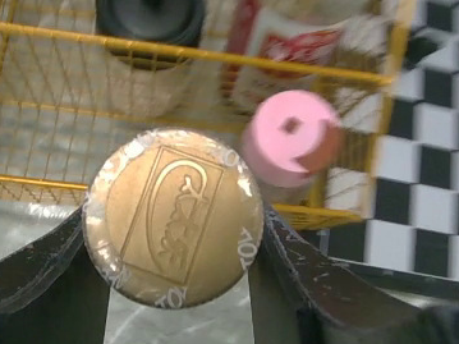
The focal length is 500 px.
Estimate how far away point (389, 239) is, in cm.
39.0
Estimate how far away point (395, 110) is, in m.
0.420
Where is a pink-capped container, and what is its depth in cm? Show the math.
Position in the image: (290, 142)
Edge pixels: (253, 117), (322, 170)
Size in pixels = √((322 − 253)² + (170 − 117)²) = 87 px
Actual size ≈ 4.6 cm
Depth = focal length × actual size / size in pixels = 500 × 4.6 / 87 = 26.4 cm
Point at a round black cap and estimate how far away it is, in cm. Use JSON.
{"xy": [148, 1], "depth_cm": 26.6}
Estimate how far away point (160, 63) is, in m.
0.279
